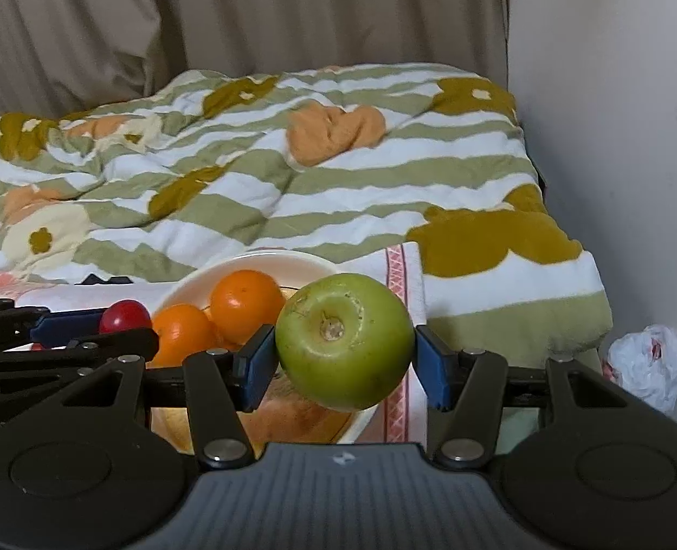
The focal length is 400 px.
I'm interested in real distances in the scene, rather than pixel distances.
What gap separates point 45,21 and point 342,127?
122.2 cm

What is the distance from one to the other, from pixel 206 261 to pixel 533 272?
0.494 meters

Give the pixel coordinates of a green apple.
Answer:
(345, 340)

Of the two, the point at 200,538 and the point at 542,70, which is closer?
the point at 200,538

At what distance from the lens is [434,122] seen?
0.828 meters

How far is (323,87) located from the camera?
1024 millimetres

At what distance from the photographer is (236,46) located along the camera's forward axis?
1.231 meters

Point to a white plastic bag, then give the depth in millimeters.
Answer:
(649, 364), 483 millimeters

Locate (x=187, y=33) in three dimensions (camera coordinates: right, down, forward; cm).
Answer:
(-52.4, -81.5, 114.0)

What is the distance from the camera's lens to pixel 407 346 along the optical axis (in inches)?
4.98

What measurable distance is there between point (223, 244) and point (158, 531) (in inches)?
25.44

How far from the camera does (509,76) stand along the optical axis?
3.523 feet

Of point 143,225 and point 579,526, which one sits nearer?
point 579,526

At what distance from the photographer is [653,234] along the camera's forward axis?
0.523 m

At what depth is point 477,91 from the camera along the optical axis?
909 millimetres

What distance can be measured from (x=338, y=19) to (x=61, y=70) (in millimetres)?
1045

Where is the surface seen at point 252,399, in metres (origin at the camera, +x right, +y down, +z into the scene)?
(-0.023, 0.034, 0.106)

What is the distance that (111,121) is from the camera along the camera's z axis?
1023mm

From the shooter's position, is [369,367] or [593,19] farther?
[593,19]

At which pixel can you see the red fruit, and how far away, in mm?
(125, 315), 195 mm
